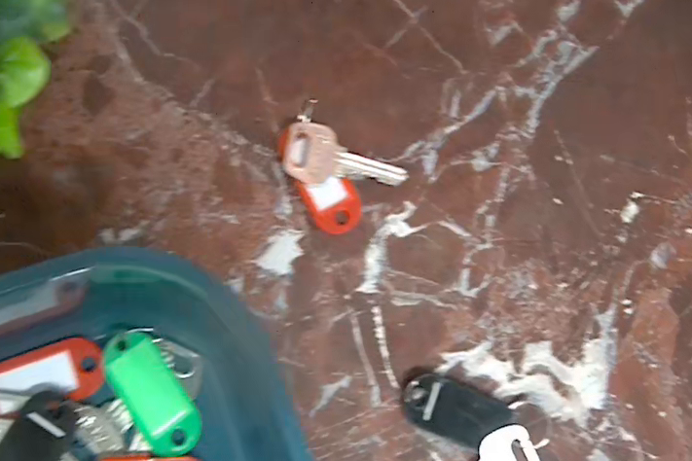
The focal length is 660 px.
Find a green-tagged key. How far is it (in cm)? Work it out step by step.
Position in the image: (149, 390)
Edges: (115, 336), (189, 451)
Size in the image = √((189 − 115)² + (451 − 336)²) = 137 px
True size ≈ 5.0 cm
Depth = focal length × true size / size in the image = 660 × 5.0 / 137 = 24.1 cm
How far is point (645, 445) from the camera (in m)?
0.273
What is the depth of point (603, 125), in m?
0.296
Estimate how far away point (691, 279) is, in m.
0.288
